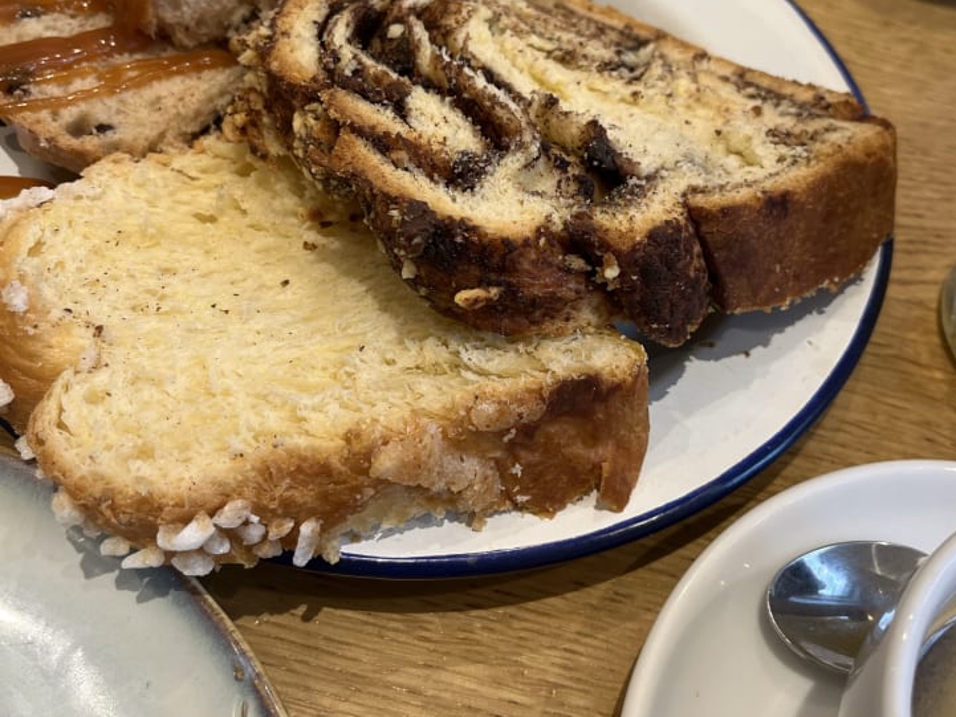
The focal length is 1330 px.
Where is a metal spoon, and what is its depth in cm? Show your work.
Pixel: (839, 598)
Endpoints: (781, 638), (912, 549)
Size in pixels = sqrt((912 - 781)**2 + (638 - 549)**2) = 158 px
Actual size ~ 2.8 cm
Depth = focal length * actual size / size in pixels = 1330 * 2.8 / 158 = 23.6 cm
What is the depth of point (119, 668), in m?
0.215
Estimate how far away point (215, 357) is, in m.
0.259
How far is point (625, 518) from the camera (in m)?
0.249
